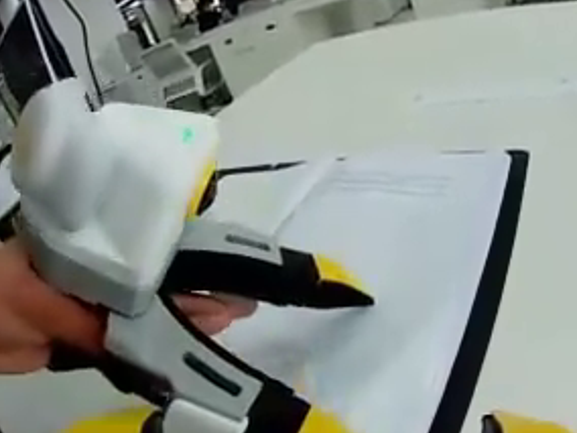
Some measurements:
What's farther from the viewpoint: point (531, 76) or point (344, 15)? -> It's point (344, 15).
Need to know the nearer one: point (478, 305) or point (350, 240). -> I'd say point (478, 305).
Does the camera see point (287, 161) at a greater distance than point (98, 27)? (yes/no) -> no
